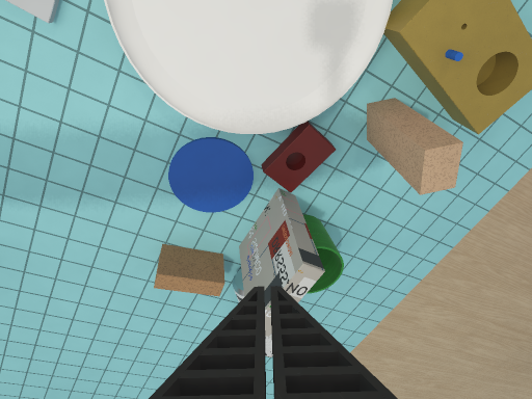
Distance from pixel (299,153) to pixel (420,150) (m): 0.128 meters
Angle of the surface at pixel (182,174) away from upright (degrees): 90 deg
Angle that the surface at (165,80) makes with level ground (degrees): 22 deg
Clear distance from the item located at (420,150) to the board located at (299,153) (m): 0.038 meters
